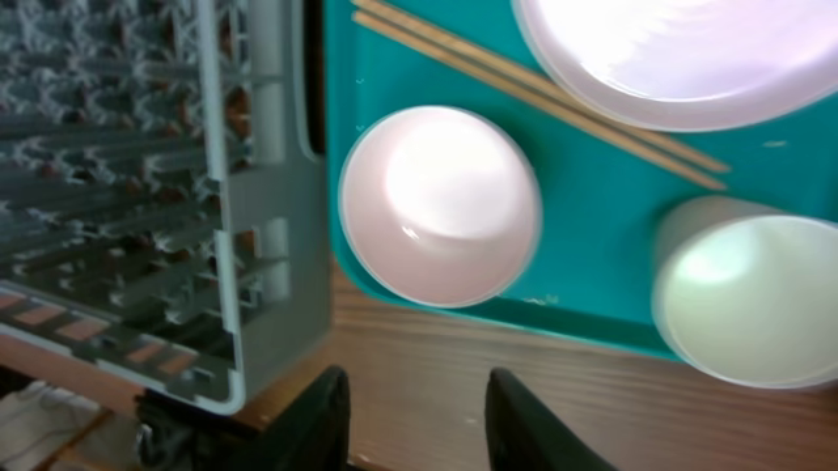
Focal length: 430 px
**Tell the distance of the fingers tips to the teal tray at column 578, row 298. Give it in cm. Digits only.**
21.4

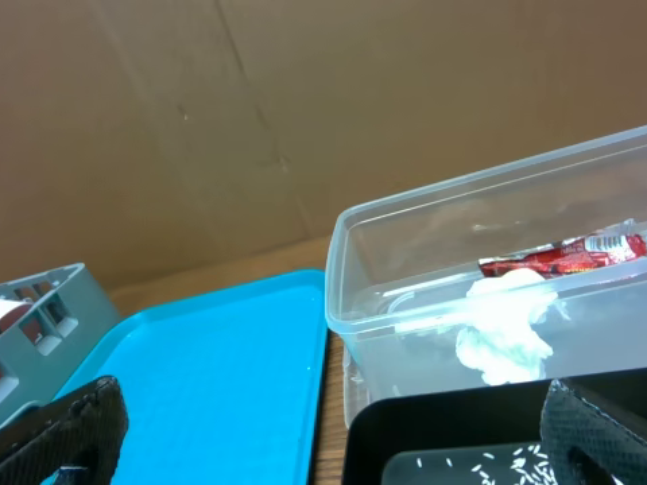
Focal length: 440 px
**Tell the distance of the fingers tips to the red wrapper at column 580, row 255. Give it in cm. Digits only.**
33.7

